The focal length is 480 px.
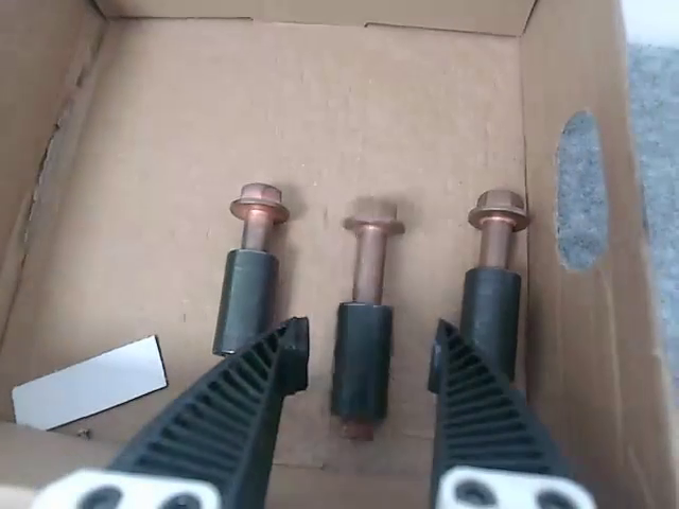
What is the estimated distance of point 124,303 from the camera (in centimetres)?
16.7

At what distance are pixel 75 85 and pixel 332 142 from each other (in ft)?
0.341

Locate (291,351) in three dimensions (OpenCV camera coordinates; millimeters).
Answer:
(-14, 23, 115)

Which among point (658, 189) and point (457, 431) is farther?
point (658, 189)

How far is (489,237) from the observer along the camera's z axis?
0.162m

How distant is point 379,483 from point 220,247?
9.5 centimetres

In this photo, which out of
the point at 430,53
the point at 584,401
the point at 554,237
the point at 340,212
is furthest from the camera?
the point at 430,53

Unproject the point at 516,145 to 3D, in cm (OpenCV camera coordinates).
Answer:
(6.4, -4.2, 18.5)

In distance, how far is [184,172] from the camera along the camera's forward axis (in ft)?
0.597

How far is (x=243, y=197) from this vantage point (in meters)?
0.161

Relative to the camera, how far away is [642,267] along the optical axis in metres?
0.107

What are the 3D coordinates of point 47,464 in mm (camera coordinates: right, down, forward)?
(-69, 48, 110)

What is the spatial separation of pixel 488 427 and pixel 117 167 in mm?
161

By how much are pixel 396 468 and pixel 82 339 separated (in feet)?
0.371

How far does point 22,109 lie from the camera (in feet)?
0.546

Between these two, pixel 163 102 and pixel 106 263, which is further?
pixel 163 102

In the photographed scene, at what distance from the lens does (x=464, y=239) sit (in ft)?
0.568

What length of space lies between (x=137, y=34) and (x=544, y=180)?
17.4 centimetres

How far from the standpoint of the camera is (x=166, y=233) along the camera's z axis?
0.573 ft

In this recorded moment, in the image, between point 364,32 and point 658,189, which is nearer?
point 658,189

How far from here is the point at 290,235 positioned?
6.84 inches

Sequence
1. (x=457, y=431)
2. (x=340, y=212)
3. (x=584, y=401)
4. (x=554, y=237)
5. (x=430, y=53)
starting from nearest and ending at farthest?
1. (x=457, y=431)
2. (x=584, y=401)
3. (x=554, y=237)
4. (x=340, y=212)
5. (x=430, y=53)

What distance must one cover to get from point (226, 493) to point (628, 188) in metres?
0.109
